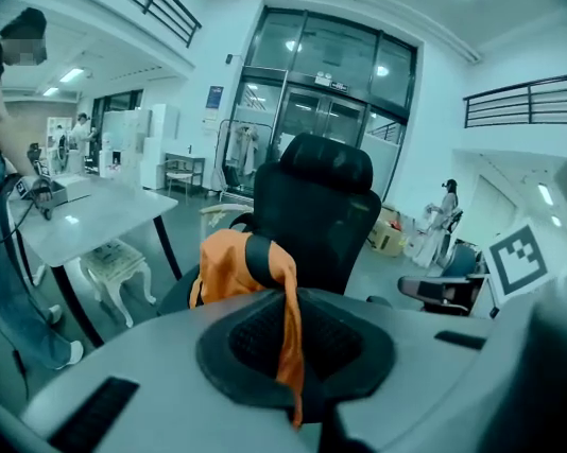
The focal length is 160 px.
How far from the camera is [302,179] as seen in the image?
23.54 inches

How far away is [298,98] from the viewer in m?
2.472

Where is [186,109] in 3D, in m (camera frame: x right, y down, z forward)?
(-1.966, -2.270, 2.409)

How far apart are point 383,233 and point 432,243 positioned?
101.2cm

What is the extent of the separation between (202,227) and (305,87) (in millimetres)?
3147

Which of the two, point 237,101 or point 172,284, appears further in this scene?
point 237,101

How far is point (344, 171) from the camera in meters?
0.551

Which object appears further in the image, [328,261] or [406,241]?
[406,241]

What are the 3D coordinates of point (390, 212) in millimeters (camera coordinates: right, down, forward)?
(1899, -211, 2529)

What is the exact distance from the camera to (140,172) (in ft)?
8.315

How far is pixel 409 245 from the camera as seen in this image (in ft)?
8.282

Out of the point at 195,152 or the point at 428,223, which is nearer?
the point at 428,223

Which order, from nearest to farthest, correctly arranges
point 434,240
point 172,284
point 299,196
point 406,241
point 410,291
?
point 410,291
point 299,196
point 172,284
point 434,240
point 406,241

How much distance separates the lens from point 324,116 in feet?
8.401

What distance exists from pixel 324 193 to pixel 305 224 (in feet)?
0.468

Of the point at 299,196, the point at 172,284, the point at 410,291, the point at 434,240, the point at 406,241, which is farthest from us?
the point at 406,241

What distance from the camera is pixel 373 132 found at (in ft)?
8.542

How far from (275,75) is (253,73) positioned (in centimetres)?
46.0

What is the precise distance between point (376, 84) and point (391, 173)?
1.883 m

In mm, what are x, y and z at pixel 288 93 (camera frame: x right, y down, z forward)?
(82, -2524, 2453)

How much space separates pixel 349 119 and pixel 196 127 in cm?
299.4

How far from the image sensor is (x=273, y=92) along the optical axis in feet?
8.157

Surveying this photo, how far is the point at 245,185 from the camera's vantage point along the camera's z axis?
10.183 ft
